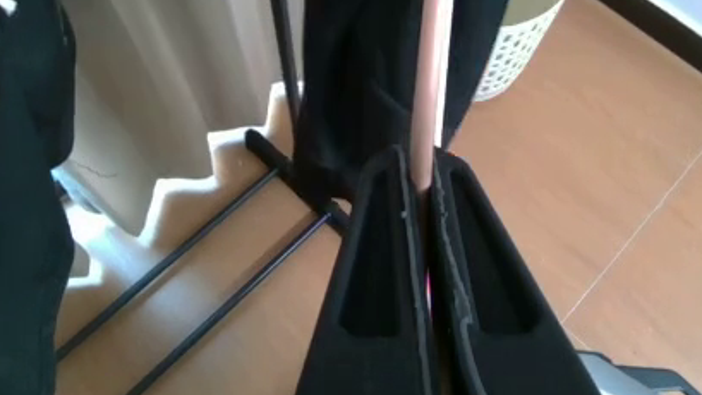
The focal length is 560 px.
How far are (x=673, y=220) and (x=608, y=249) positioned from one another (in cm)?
18.1

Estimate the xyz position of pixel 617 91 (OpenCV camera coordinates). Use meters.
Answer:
(0.680, -0.271, 1.407)

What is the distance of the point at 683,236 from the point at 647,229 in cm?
8.2

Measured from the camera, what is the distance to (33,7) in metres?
0.561

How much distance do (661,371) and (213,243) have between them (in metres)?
0.889

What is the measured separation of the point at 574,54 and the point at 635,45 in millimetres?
180

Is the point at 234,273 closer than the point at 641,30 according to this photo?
Yes

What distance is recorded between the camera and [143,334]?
3.755 ft

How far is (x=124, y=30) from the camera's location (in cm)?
81.0

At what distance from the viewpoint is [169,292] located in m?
1.180

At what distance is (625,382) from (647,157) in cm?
66.2

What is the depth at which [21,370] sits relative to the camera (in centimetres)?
45.3

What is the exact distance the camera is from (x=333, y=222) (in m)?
1.238

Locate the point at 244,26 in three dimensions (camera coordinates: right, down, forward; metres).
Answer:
(-0.195, -0.315, 1.040)

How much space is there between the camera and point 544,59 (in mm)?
1448

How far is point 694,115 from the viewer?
4.520 ft

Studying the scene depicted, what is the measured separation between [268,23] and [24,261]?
2.618 ft

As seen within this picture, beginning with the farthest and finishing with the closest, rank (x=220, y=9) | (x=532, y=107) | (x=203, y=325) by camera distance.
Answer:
(x=532, y=107) → (x=203, y=325) → (x=220, y=9)

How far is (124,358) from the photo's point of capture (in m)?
1.125

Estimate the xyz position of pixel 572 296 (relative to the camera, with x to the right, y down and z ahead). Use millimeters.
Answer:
(471, 209, 1182)

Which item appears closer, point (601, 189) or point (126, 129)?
point (126, 129)

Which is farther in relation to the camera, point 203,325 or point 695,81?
point 695,81

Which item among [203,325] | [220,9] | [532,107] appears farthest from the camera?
[532,107]
